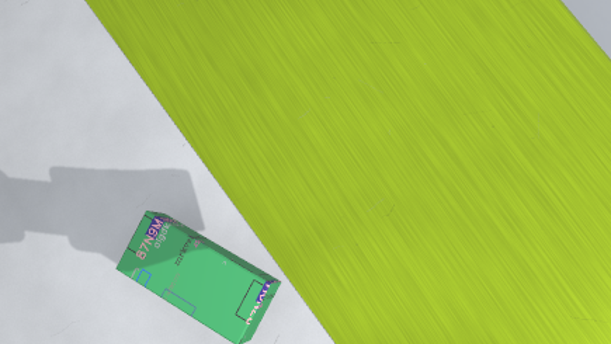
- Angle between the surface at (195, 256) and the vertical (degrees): 90°
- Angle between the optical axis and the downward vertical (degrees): 17°
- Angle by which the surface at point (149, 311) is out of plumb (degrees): 90°
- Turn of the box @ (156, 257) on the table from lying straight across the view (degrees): 29°
